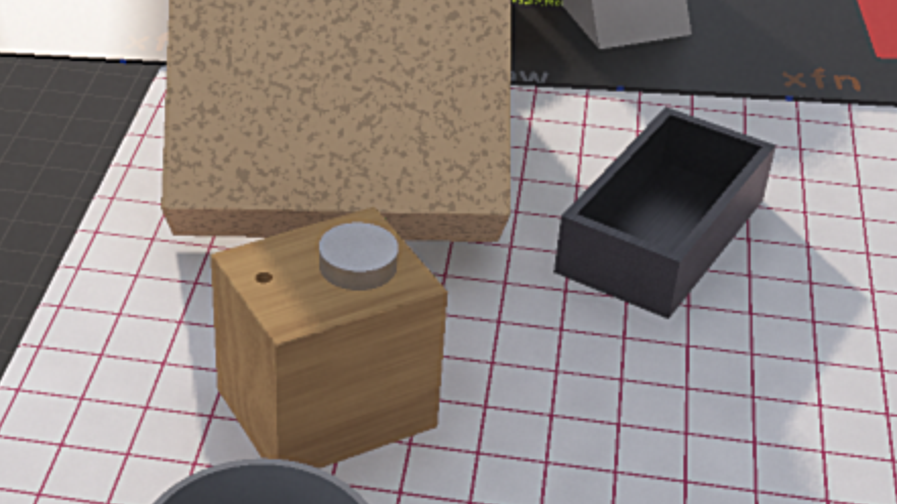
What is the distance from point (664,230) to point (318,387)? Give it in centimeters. 20.8
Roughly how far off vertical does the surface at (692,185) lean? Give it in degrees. 89
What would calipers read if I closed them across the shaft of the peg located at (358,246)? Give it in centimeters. 2.8
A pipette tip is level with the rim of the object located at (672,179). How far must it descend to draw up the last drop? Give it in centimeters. 2.6
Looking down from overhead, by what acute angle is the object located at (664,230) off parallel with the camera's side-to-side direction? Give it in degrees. 59
